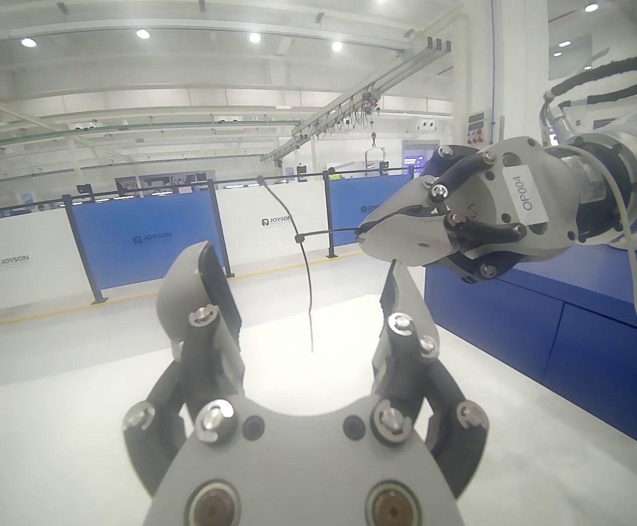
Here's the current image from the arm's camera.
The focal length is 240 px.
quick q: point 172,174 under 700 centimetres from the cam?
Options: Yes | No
Yes
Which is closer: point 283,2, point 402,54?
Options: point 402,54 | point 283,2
point 283,2
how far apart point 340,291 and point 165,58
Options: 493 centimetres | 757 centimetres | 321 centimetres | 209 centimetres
493 centimetres
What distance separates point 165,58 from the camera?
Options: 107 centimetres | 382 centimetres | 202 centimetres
382 centimetres
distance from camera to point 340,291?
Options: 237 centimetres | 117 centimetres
237 centimetres
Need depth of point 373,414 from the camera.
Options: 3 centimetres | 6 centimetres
6 centimetres
